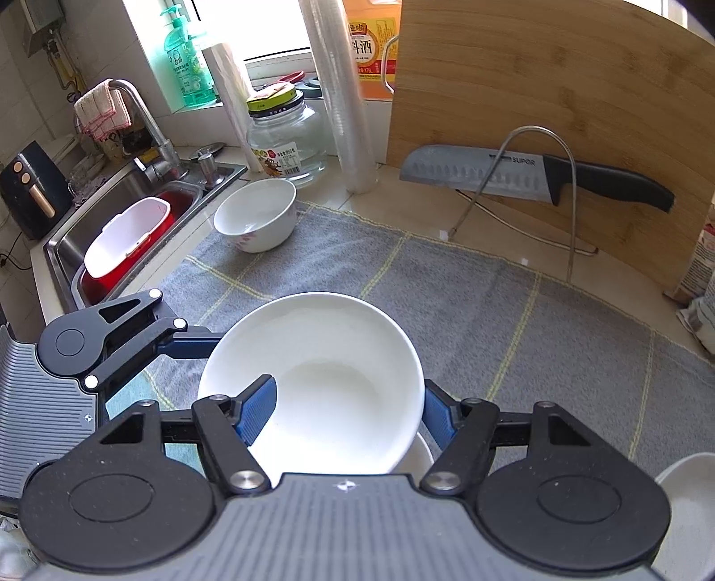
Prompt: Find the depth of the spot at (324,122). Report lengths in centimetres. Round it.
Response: 45 cm

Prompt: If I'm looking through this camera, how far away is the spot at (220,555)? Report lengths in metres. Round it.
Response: 0.04 m

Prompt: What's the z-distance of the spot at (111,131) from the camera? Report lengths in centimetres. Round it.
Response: 52 cm

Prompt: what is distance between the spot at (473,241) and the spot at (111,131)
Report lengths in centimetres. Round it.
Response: 74 cm

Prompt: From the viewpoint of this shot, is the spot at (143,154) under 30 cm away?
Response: no

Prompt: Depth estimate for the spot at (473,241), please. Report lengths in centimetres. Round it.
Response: 34 cm

